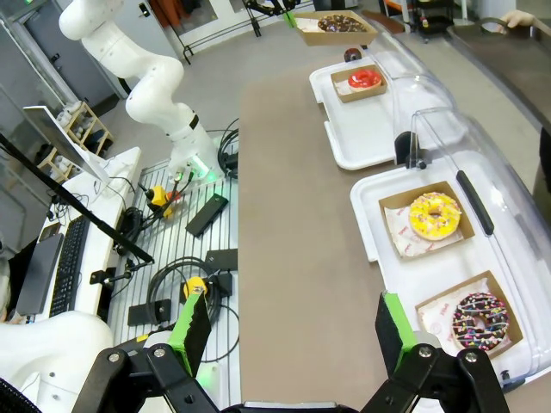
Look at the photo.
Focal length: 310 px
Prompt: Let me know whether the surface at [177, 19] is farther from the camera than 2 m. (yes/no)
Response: Yes.

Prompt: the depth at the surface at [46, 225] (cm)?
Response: I'd estimate 116.8 cm.

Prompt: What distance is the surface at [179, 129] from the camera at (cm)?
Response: 91.1 cm, roughly.

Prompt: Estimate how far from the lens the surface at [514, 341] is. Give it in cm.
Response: Depth: 33.5 cm.

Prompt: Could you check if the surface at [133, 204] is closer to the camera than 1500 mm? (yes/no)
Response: Yes.

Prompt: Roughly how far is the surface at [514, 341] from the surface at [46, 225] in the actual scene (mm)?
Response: Around 1641 mm.

